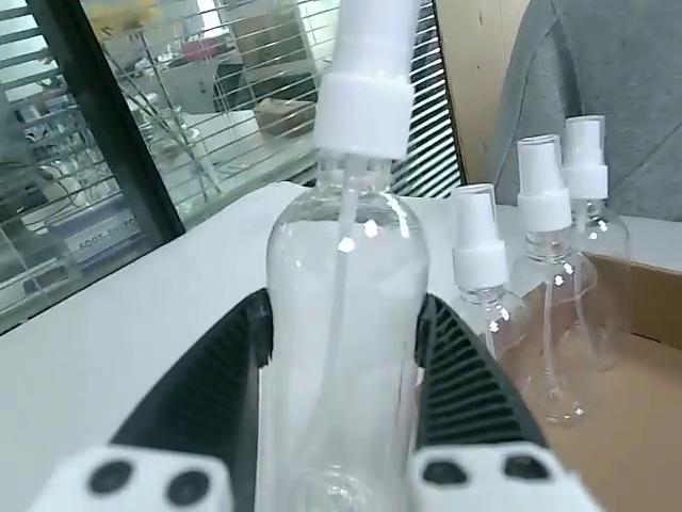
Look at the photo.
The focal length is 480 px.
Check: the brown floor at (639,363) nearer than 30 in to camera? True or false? True
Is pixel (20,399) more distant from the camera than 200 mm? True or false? True
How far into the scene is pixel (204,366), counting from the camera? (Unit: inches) Pixel (204,366) sits about 4.1 in away.
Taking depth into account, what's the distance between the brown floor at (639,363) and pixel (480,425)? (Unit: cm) Estimated: 25.5 cm.
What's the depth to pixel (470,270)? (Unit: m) The camera is 0.210 m from pixel (470,270).
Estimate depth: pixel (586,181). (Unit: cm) Roughly 25.2 cm from the viewpoint.
